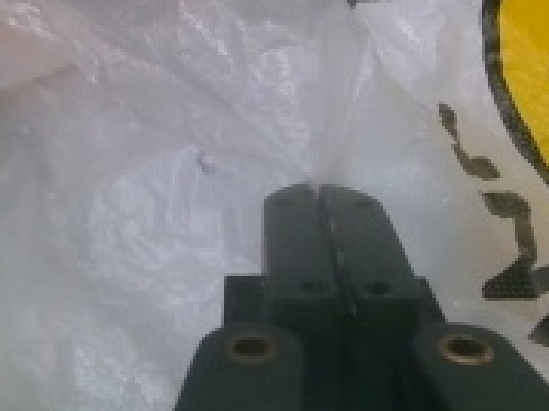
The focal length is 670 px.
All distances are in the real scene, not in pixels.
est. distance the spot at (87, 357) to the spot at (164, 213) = 5.2 cm.
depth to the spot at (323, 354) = 7.8 cm.
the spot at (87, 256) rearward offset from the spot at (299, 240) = 12.4 cm.
